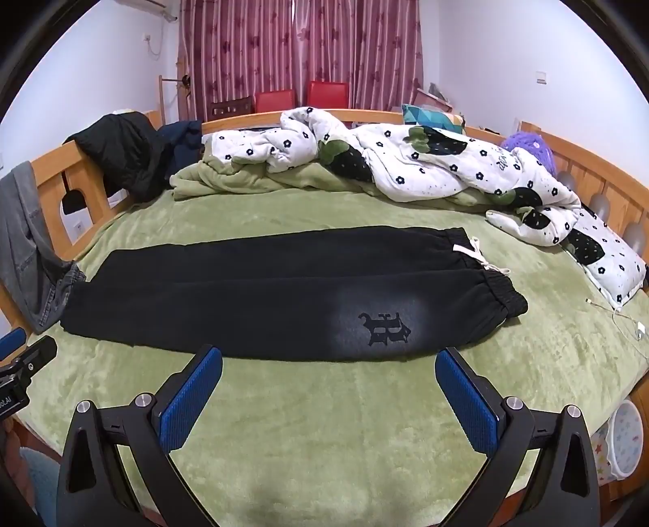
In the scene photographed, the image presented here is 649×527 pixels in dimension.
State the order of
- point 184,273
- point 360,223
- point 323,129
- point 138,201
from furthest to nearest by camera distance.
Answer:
point 138,201 > point 323,129 > point 360,223 > point 184,273

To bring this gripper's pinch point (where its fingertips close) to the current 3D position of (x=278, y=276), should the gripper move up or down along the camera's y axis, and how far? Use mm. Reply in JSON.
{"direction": "up", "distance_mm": 35}

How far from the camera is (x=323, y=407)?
0.271m

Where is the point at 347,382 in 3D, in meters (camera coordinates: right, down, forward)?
(0.024, 0.136, 0.298)

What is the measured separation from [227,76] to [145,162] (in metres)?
1.747

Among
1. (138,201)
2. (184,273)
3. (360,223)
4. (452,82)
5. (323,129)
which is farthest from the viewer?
(452,82)

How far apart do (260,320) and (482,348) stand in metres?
0.342

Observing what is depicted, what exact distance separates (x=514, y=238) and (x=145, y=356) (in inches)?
36.88

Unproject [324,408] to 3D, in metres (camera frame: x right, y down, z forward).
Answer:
(-0.005, 0.159, 0.270)

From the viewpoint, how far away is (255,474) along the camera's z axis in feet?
0.648

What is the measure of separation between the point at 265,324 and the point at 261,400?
0.112m

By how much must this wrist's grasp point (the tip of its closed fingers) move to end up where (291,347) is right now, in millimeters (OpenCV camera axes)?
(-51, 60, 196)

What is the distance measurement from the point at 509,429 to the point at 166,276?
567mm

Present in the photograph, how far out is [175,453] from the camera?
19.8cm

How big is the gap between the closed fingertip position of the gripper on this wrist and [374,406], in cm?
19.5

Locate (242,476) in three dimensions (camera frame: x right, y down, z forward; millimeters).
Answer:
(-94, 218, 194)

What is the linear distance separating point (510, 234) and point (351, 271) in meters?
0.552

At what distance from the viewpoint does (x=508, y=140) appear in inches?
36.66

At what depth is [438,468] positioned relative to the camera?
0.200m

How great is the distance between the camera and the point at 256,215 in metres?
0.659

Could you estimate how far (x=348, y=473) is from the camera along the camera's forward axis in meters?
0.206

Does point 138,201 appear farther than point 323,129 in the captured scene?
Yes

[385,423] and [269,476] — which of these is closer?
[269,476]

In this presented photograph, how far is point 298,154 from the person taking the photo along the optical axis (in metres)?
0.725

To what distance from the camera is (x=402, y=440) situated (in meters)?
0.234

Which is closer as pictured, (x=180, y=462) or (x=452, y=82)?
(x=180, y=462)

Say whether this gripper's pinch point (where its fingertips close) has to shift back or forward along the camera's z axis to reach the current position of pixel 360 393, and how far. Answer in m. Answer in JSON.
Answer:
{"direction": "forward", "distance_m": 0.157}
